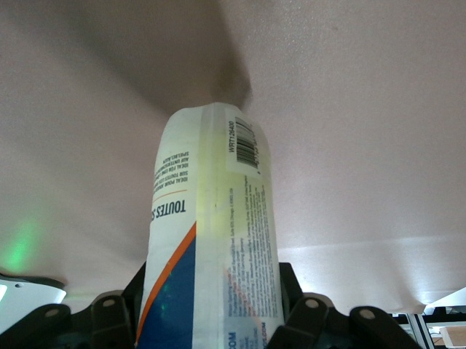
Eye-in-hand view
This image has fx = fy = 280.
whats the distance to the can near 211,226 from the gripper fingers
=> ~2.5 inches.
